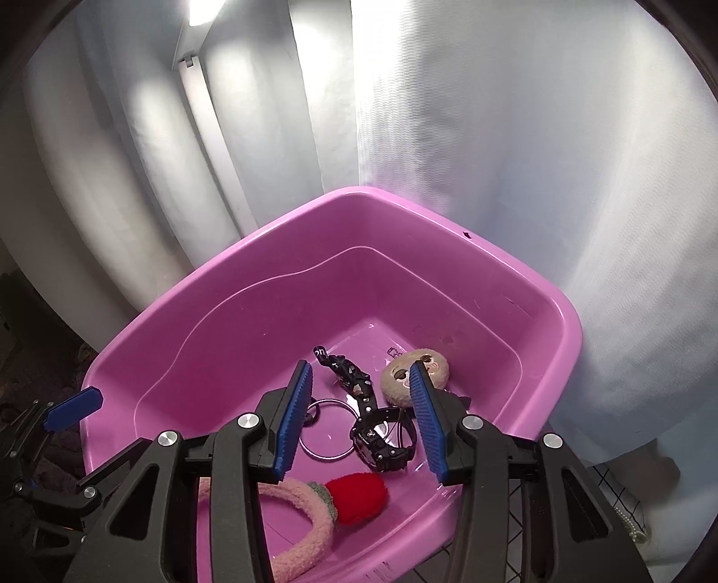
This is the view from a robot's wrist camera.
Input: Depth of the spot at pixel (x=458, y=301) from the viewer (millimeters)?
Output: 228 mm
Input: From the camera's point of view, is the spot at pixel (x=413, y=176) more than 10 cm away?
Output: yes
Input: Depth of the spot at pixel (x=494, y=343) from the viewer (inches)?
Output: 8.3 in
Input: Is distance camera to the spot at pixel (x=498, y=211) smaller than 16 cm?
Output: no
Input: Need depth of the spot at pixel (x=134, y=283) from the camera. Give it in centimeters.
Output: 33.7 cm
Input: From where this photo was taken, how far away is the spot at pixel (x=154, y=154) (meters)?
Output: 0.244 m
